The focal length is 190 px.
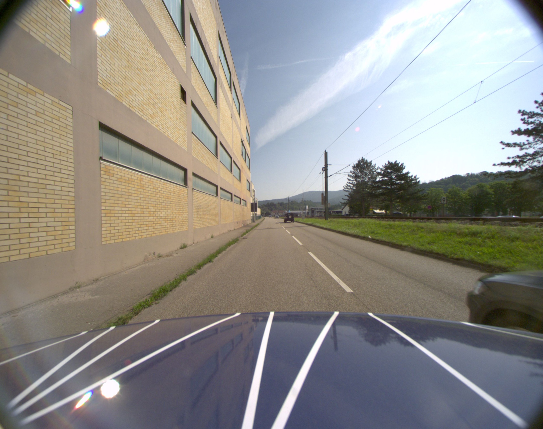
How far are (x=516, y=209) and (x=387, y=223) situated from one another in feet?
302

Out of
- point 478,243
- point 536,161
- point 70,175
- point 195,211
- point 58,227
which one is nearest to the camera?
point 58,227

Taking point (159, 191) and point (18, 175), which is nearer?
point (18, 175)

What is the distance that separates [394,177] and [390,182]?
2.34 meters

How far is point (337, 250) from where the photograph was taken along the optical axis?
854 cm

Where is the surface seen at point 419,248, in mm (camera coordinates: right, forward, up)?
(5472, 7085, -1196)

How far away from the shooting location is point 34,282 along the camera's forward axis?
330 cm

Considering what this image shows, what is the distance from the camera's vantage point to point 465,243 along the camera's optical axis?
6.34 m

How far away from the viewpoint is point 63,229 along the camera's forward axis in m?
3.77

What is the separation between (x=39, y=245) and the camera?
3.37 metres

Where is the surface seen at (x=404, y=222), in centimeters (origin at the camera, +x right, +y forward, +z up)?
(871, 1258, -38)

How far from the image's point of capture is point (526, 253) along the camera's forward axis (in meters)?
4.83

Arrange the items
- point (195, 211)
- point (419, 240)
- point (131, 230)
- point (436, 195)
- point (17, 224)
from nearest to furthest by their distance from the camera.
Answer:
point (17, 224) < point (131, 230) < point (419, 240) < point (195, 211) < point (436, 195)

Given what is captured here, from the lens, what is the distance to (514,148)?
19.2 m

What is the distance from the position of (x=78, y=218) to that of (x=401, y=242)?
35.1ft

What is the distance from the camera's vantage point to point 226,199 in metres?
17.3

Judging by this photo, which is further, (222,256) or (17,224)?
(222,256)

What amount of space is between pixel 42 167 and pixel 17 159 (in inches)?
13.4

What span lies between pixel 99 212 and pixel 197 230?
5.88 metres

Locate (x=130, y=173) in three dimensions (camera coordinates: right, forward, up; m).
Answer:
(-4.07, 5.47, 1.23)

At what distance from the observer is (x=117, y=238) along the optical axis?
5.06 metres

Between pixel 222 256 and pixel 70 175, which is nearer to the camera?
pixel 70 175

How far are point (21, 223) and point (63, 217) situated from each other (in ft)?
2.09
